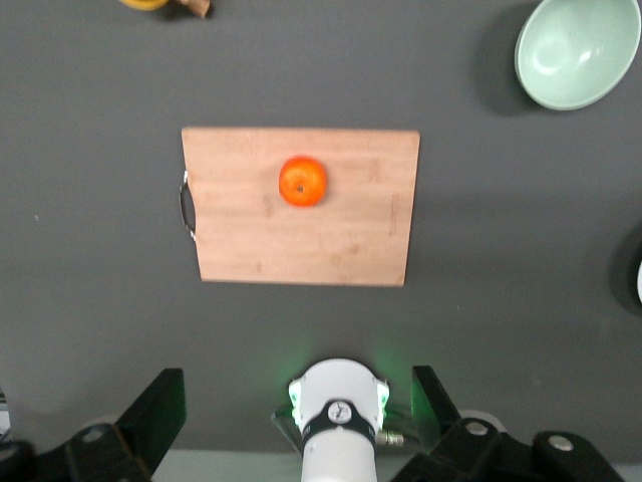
Q: How far do the arm's fingertips sit from the orange near x=302, y=178?
A) 1.555 m
B) 0.375 m
C) 0.967 m
D) 0.602 m
A: B
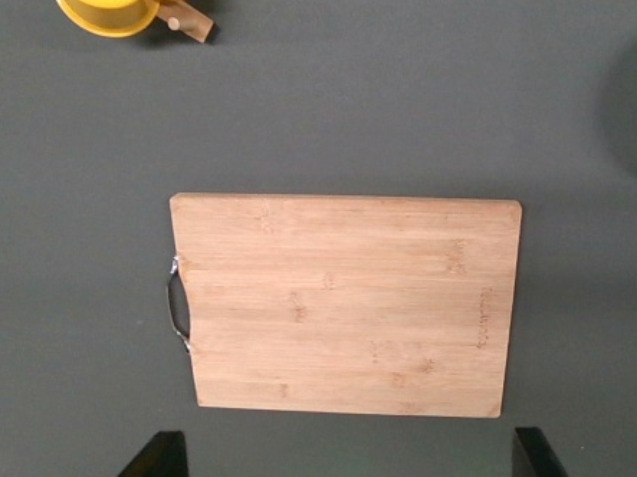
Q: How far do the arm's fingertips sit from the board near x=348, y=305?
A) 0.198 m
B) 0.100 m
C) 0.392 m
D) 0.051 m
A: C
